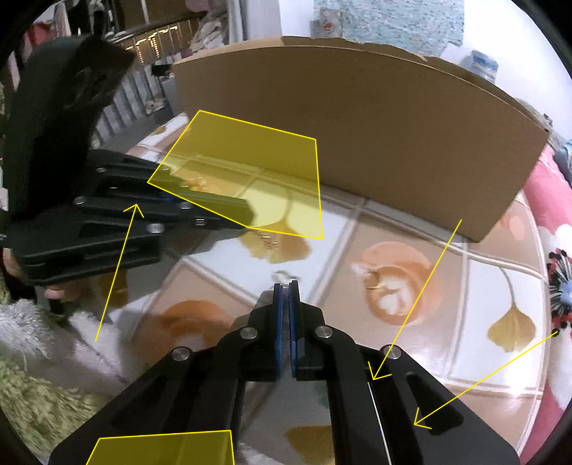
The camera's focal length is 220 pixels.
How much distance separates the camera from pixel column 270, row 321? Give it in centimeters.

8.8 centimeters

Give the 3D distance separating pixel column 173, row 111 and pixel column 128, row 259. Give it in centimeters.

158.0 centimeters

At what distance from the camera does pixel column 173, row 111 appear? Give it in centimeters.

120.0 centimeters

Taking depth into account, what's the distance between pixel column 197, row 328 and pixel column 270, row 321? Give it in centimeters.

6.1 centimeters

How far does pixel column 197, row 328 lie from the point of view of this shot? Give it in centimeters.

12.0 centimeters

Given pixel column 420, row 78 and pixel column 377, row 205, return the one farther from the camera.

pixel column 377, row 205

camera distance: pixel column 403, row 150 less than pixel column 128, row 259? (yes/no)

no

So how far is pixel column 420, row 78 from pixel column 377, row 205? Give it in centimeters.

10.6 centimeters

